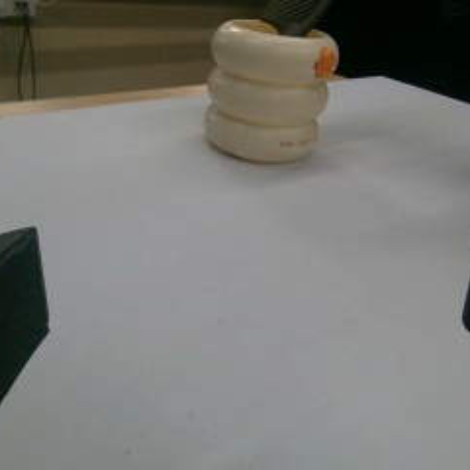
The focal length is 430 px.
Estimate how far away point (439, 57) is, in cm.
93.4
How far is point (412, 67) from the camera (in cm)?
99.9
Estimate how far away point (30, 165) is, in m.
0.31
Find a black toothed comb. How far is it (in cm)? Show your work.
Position in the image: (300, 22)
Edges: (261, 18), (320, 18)
Apparent size = 320 - 261 = 59 px
Physical size ~ 5.0 cm
Depth = focal length * physical size / apparent size = 430 * 5.0 / 59 = 36.4 cm
